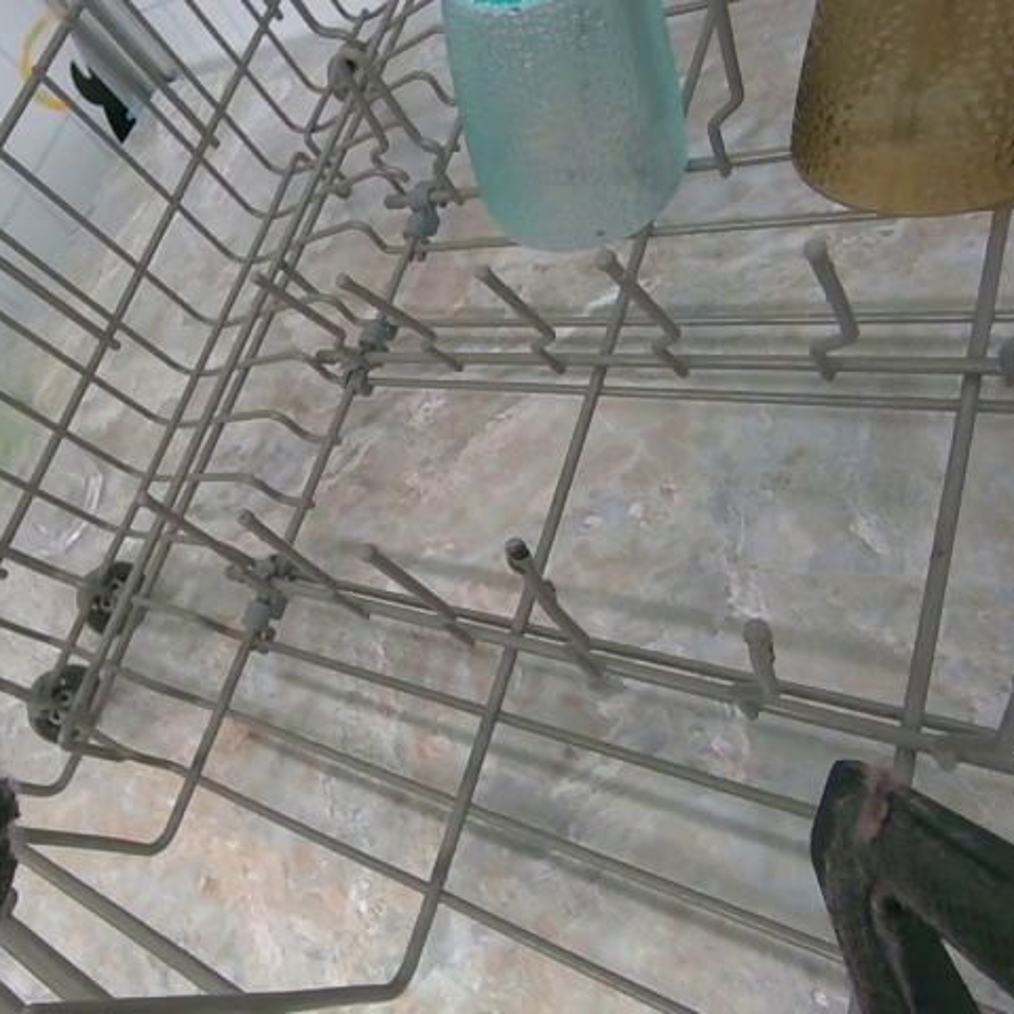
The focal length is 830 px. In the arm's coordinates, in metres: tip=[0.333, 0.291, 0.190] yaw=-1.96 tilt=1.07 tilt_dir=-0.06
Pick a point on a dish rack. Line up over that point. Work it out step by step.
Dish rack: pixel (186, 596)
Spot straight below the gripper: (739, 915)
Error right in the picture ≈ -0.227 m
Error up in the picture ≈ 0.147 m
Picture right, in the arm's axes = (cos(yaw), sin(yaw)) = (cos(-1.96), sin(-1.96)) = (-0.379, -0.925)
Picture up, in the arm's axes = (-sin(yaw), cos(yaw)) = (0.925, -0.379)
Move = error right * picture right + error up * picture up = -0.227 * (-0.379, -0.925) + 0.147 * (0.925, -0.379) = (0.222, 0.154) m
New position = tip + move = (0.333, 0.291) + (0.222, 0.154) = (0.555, 0.445) m
Distance to move = sqrt(0.222^2 + 0.154^2) = 0.270 m
Already lined up (within 0.02 m)? 0.270 >= 0.02, so no
